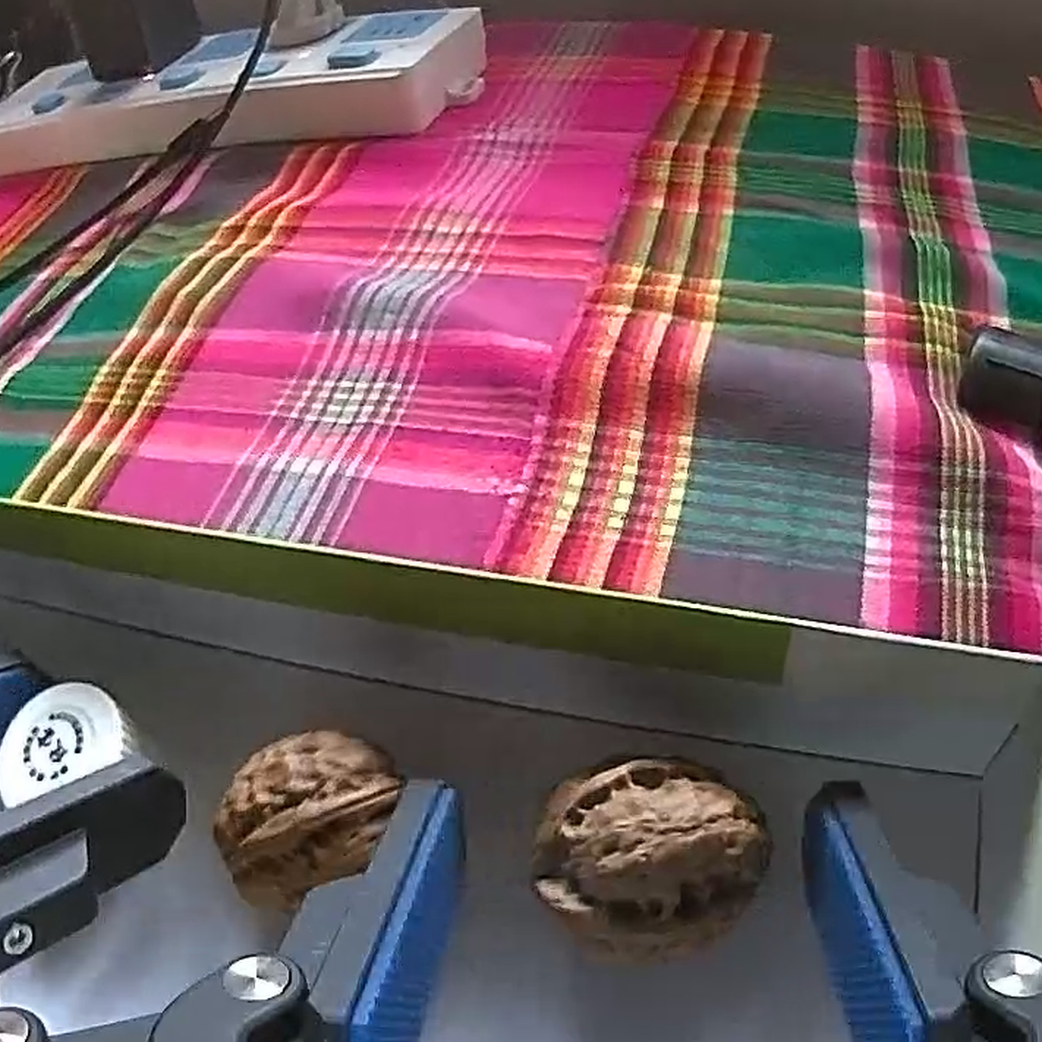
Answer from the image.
Estimate how far the power strip at [302, 103] lies from the walnut at [651, 856] in the physical scene. Give it in mm. Just the number.
=> 288
Looking at the walnut at [651, 856], how wide is it? Give it in mm. Just the number.
=> 30
What is the depth value of the power strip at [302, 103]? Give it in mm. Just the number.
=> 274
